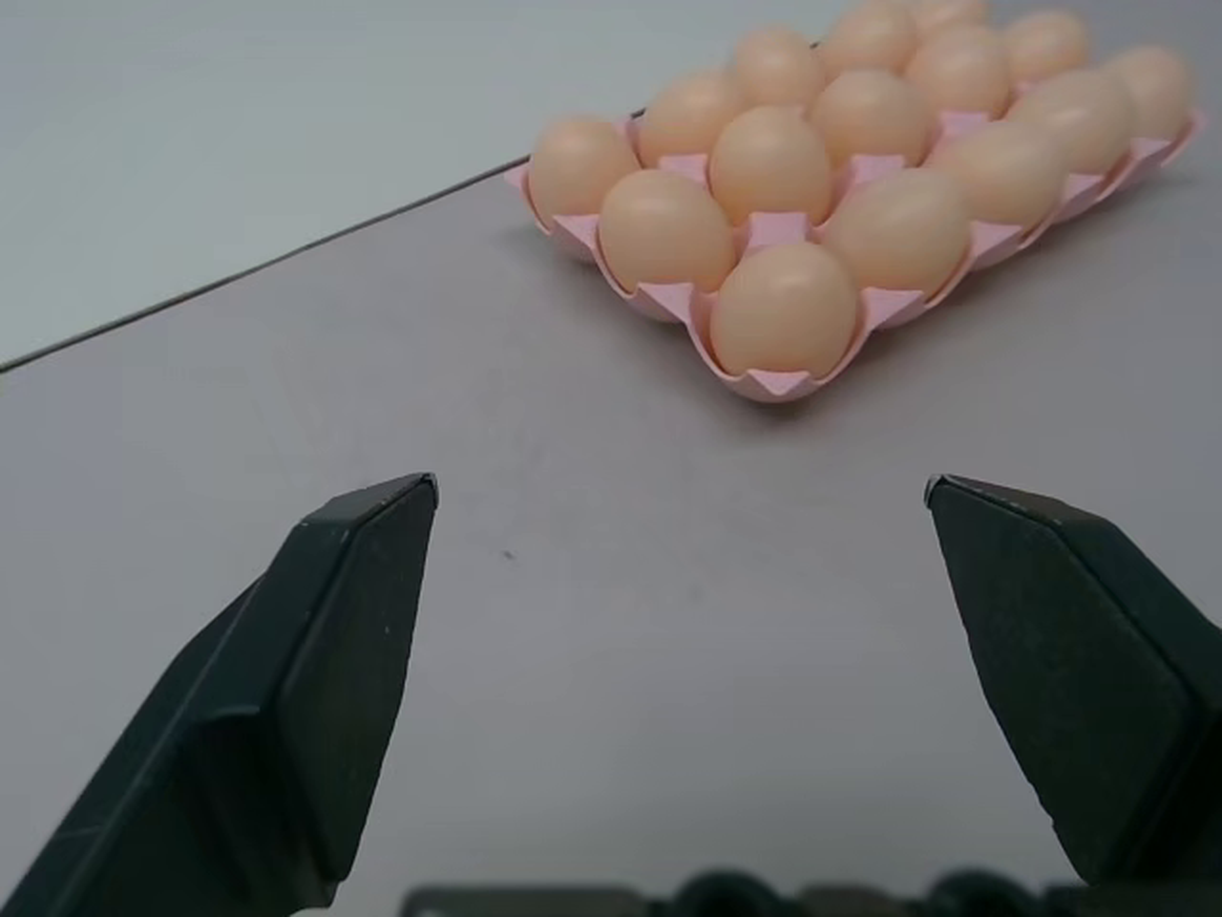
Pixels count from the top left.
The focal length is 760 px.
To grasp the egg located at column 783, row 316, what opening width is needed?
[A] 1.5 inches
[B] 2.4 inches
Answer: [A]
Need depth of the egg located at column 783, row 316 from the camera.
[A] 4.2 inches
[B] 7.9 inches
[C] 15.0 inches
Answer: [B]
